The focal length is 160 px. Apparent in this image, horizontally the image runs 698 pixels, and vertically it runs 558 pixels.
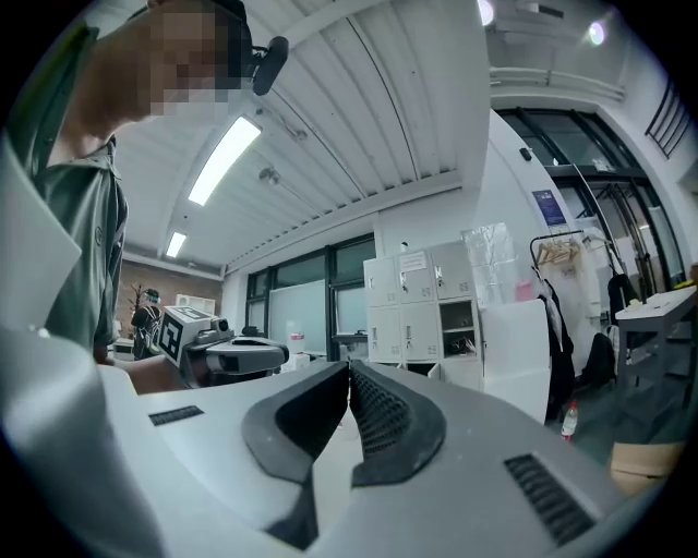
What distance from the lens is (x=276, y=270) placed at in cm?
356.3

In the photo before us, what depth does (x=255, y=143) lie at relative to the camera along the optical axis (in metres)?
1.174

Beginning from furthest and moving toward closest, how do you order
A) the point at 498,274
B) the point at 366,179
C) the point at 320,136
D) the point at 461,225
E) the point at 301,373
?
the point at 366,179 > the point at 461,225 > the point at 320,136 > the point at 498,274 > the point at 301,373

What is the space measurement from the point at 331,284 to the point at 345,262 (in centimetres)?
45.6

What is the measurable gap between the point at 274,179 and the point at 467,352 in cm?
215.8

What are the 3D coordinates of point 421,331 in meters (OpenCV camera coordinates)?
(0.540, 0.403, 1.183)

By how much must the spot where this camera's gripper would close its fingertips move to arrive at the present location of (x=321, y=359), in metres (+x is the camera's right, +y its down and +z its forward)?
(-0.462, 1.182, 2.284)

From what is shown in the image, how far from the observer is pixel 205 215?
1967 millimetres

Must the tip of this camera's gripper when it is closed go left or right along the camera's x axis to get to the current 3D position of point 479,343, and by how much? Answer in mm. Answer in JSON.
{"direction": "right", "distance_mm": 916}

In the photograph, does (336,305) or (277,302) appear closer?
(336,305)

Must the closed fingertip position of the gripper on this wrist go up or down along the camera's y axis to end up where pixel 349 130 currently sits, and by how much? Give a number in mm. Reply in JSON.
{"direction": "up", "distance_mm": 1403}

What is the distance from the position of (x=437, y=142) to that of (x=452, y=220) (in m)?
0.856

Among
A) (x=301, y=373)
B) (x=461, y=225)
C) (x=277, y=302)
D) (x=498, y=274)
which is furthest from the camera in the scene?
(x=277, y=302)

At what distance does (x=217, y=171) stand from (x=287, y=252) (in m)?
2.016

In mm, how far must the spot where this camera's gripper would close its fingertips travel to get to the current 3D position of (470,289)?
1310

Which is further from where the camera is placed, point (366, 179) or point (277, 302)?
point (277, 302)

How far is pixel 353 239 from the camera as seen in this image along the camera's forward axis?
8.548 ft

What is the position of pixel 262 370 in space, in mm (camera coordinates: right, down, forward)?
(-115, 117, 183)

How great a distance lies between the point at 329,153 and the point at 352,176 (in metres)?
0.395

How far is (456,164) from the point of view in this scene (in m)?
1.480

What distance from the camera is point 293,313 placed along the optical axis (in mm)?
2922

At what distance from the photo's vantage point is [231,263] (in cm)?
382.2

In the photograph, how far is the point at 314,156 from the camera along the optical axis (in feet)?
4.751

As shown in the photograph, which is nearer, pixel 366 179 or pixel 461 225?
pixel 461 225

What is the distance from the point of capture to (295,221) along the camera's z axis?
2.553 metres

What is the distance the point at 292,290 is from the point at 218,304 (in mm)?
2585

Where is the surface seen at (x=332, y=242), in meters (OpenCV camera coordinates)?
(-0.325, -0.627, 2.722)
